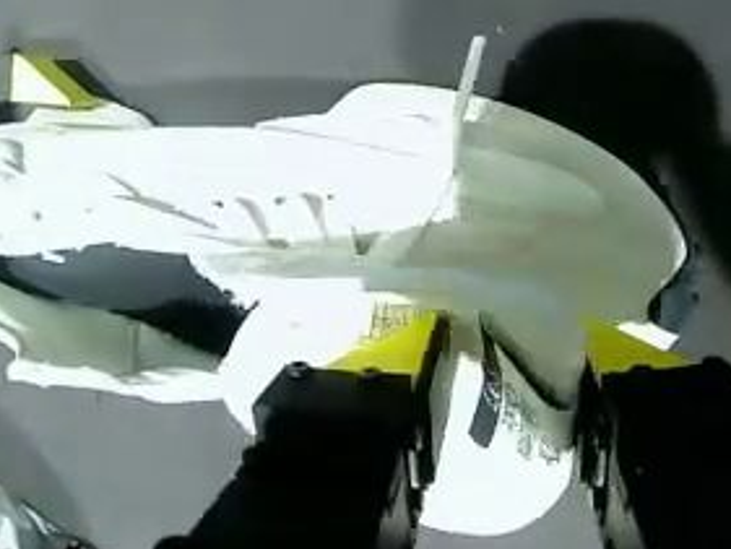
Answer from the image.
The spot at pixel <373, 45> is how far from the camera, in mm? ~175 mm
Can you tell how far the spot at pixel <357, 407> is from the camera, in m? ~0.091 m
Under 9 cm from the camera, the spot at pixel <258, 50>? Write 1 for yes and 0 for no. 0
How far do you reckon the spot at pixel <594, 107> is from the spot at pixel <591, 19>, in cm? ~2.9 cm
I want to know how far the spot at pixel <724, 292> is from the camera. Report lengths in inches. ~6.4 in
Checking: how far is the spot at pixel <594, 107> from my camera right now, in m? ~0.156 m
